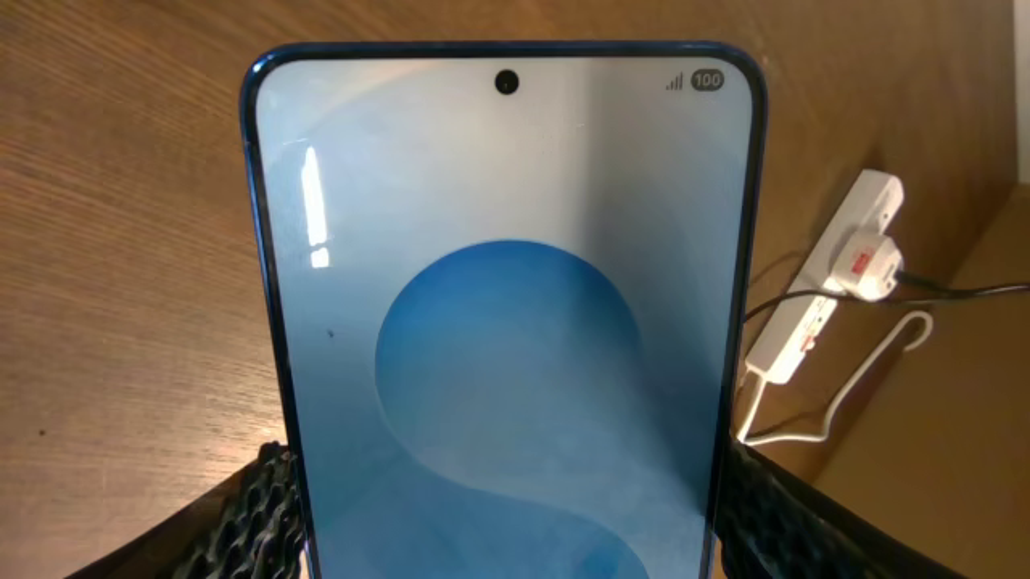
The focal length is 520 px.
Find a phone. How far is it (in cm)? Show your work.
Position in the image: (506, 185)
Edge pixels: (269, 310), (741, 310)
Size in the image = 741 - 269 = 472 px
Real size ≈ 7.7 cm
Distance from the camera = focal length · real size / size in the image = 520 · 7.7 / 472 = 8.5 cm
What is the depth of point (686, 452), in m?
0.092
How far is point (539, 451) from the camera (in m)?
0.091
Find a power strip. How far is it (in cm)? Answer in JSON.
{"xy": [871, 206], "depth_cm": 44.4}
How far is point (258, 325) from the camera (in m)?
0.218
